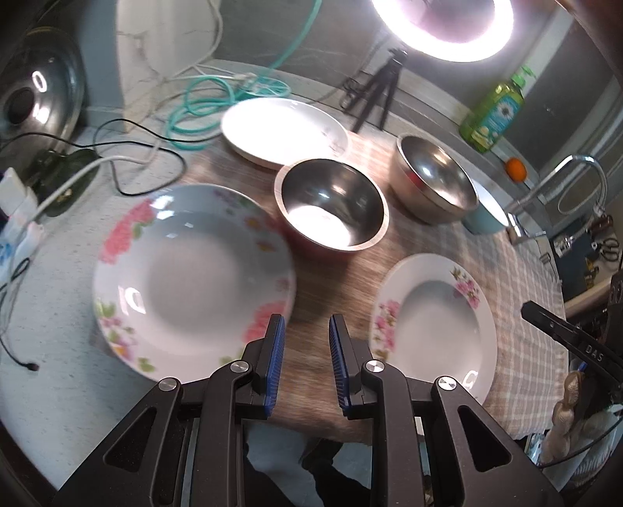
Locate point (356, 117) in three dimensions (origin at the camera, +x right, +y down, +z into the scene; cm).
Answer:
(11.3, -32.6, 47.5)

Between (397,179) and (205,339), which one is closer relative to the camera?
(205,339)

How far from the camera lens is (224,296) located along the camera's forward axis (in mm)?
200

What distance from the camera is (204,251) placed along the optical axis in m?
0.21

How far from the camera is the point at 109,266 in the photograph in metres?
0.16

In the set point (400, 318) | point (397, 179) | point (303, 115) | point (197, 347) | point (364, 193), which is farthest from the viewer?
point (303, 115)

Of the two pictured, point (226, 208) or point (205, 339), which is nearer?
point (205, 339)

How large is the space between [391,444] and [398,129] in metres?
0.58

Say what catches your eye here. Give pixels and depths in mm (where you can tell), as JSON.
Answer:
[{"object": "big steel bowl", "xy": [434, 183]}, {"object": "plain white plate", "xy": [284, 130], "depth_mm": 326}]

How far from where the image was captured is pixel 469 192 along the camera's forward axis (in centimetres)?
29.0

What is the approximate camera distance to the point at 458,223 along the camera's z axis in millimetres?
341

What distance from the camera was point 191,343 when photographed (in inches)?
6.72

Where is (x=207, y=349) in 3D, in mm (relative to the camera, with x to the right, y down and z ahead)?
(-79, 71, 168)

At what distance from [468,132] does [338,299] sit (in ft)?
1.73

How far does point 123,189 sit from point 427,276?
1.324ft

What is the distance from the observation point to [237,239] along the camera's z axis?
0.21 m

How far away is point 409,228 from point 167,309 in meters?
0.30

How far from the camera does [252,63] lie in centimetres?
41.6
